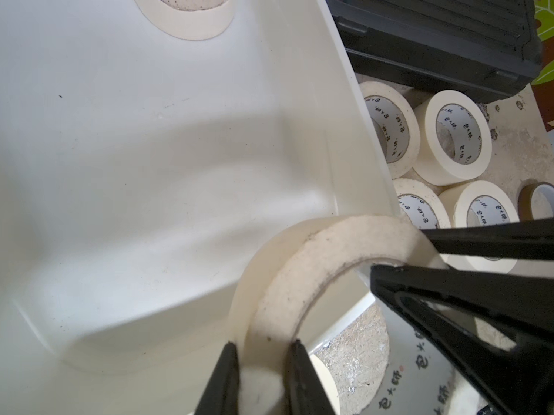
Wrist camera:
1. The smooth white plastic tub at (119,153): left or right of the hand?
Pretty sure it's left.
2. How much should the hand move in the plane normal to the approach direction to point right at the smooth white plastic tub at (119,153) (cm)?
It's 14.5cm to the left and 3.0cm up in the gripper's frame.
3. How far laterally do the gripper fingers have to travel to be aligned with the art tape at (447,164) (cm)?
Something like 23.2cm to the right.
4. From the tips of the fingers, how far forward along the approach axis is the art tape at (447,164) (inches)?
About 9.9in, forward only.
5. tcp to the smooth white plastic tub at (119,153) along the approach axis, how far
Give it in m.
I'd say 0.184m.
